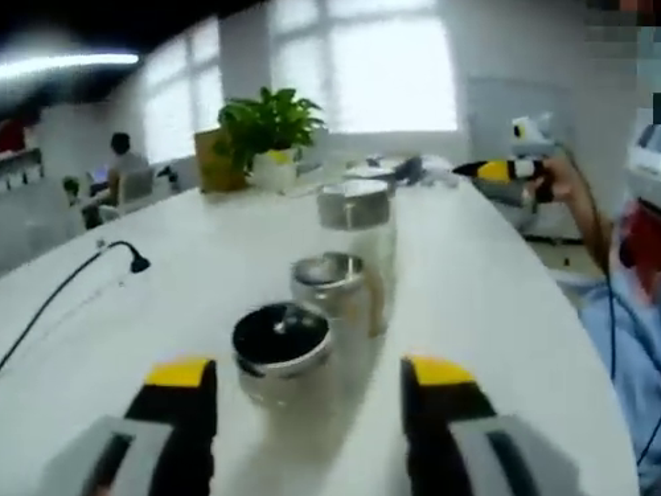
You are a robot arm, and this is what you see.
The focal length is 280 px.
Distance of the point at (119,262) from the lens? [centimetres] -> 41.9 cm.
Distance of the white table at (501,310) from the lens? [centimetres] -> 23.4 cm.
Distance of the point at (333,472) from the lens? [centimetres] -> 11.7 cm.
